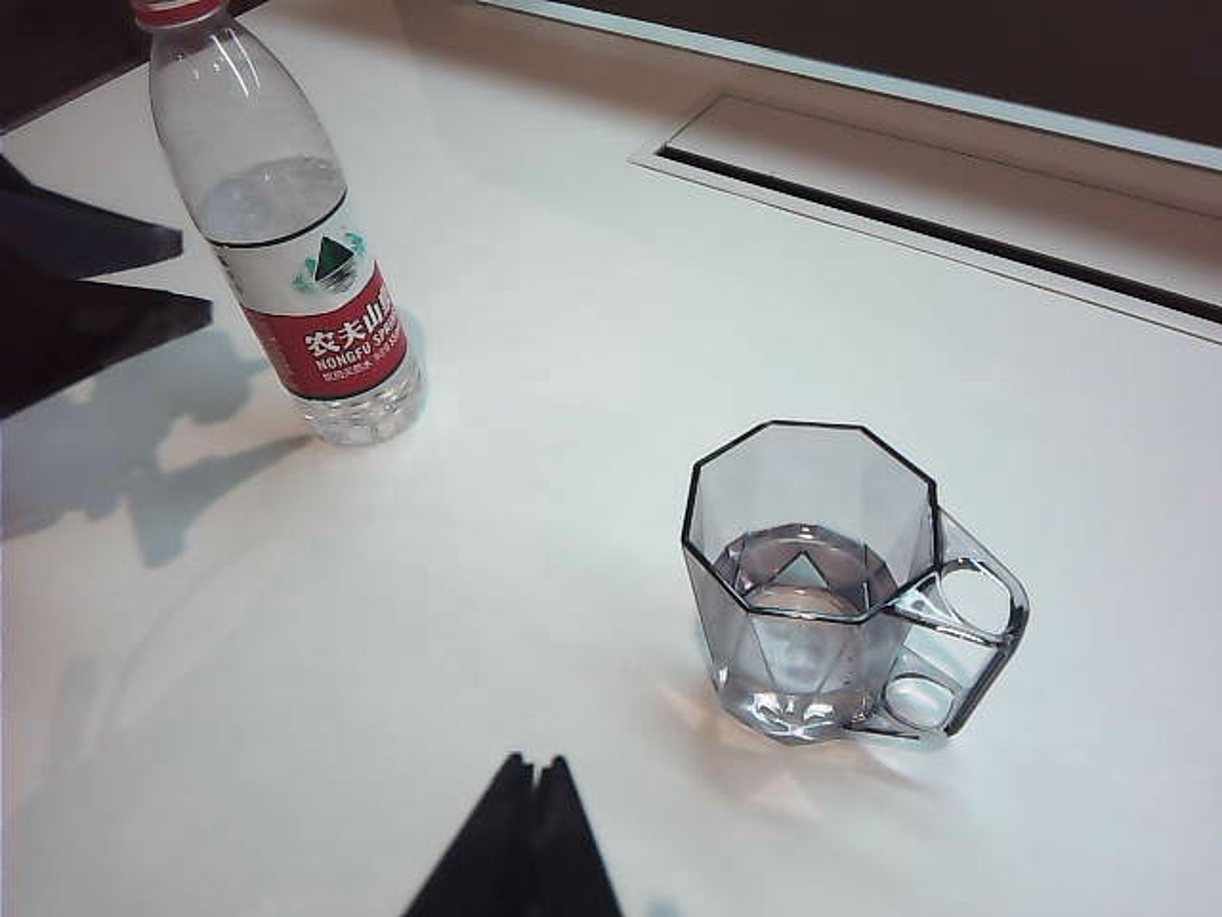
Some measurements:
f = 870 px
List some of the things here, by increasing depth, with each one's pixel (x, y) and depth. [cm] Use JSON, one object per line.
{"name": "plastic water bottle", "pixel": [256, 170], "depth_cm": 33.6}
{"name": "clear glass mug", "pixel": [820, 558], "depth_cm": 33.9}

